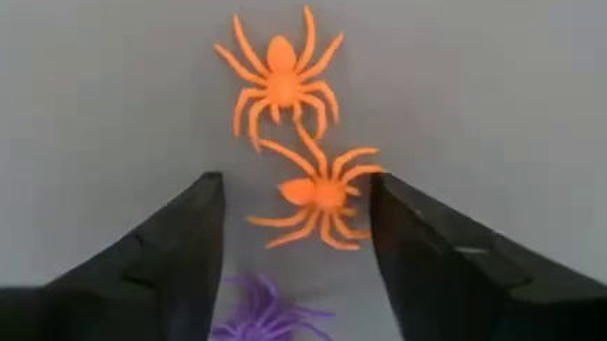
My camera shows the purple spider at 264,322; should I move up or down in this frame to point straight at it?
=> It has to go down to point at the purple spider at 264,322.
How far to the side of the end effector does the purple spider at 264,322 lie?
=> Looks like 8 millimeters left.
